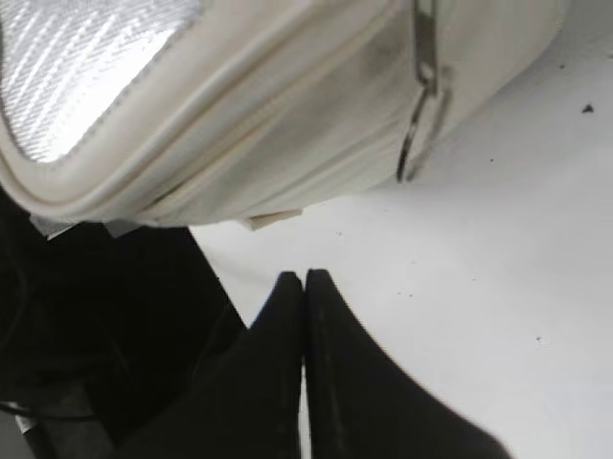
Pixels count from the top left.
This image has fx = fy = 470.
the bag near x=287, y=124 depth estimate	101 mm
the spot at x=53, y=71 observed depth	118 mm
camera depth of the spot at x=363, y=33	83 mm
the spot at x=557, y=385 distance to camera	184 mm
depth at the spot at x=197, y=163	102 mm
